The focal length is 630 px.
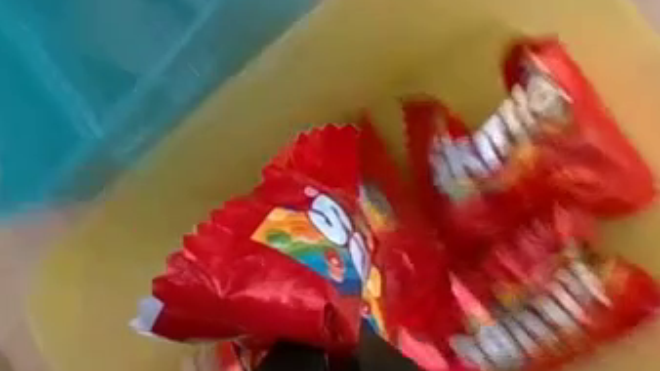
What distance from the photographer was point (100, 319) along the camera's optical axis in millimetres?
214

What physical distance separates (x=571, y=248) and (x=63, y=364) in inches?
6.13

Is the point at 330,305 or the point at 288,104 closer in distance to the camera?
the point at 330,305

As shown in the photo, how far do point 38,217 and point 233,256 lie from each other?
21.6 centimetres

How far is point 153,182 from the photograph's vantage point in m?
0.19

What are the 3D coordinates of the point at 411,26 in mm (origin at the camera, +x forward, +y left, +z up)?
(196, -23, 47)

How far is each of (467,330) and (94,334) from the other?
0.12 m

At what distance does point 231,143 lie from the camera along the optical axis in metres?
0.20

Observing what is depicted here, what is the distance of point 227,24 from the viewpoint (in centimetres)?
17.0

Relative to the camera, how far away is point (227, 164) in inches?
8.14

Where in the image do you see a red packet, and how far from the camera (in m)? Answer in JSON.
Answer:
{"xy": [291, 260], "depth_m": 0.097}

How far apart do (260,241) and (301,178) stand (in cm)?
2.1

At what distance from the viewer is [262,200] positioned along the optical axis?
10.9cm

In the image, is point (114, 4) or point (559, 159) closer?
point (559, 159)

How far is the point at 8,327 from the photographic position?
279 millimetres

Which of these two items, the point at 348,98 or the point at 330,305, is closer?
the point at 330,305

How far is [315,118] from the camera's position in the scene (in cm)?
21.4

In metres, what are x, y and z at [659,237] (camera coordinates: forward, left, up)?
(0.198, -0.098, -0.016)
